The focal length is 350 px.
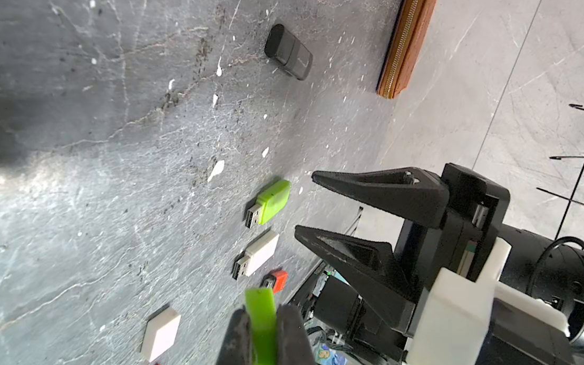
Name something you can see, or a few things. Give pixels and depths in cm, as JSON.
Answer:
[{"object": "green cap", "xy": [259, 303], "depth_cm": 9.8}]

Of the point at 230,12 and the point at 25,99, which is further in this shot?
the point at 230,12

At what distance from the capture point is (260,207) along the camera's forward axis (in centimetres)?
23.4

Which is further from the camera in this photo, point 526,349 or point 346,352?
point 346,352

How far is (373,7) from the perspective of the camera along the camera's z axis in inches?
12.68

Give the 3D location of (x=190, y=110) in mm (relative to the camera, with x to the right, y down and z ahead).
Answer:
(-42, -28, 138)

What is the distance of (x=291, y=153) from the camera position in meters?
0.268

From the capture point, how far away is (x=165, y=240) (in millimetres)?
159

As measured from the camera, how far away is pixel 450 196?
218 mm

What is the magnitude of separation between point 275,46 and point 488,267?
13.9 centimetres

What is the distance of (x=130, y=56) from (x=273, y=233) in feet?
0.673

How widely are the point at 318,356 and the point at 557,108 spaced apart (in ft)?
1.971

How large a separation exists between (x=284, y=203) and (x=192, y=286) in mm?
99

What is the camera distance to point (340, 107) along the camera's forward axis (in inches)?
13.57

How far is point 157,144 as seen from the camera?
0.422 feet

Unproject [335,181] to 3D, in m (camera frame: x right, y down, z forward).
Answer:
(0.027, -0.002, 0.233)

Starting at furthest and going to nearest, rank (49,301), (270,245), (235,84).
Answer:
(270,245) → (235,84) → (49,301)

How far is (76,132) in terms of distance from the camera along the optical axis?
0.315 feet
